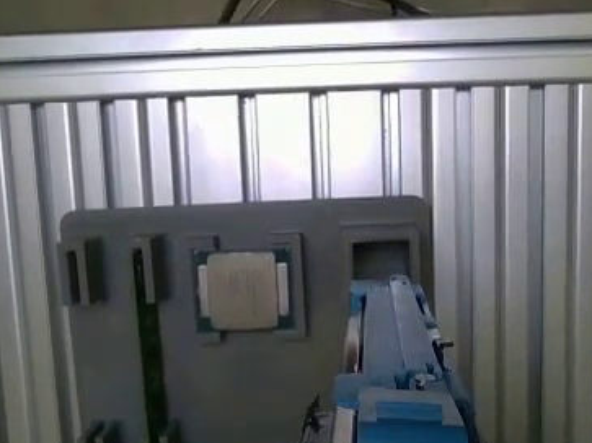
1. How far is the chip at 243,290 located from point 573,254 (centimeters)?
about 18.4 centimeters
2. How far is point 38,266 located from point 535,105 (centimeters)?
about 29.4 centimeters
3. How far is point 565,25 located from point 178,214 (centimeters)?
about 23.3 centimeters
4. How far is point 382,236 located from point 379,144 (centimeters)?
about 5.7 centimeters
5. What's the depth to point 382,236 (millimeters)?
about 328 millimeters
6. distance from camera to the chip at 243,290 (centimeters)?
about 34.7 centimeters
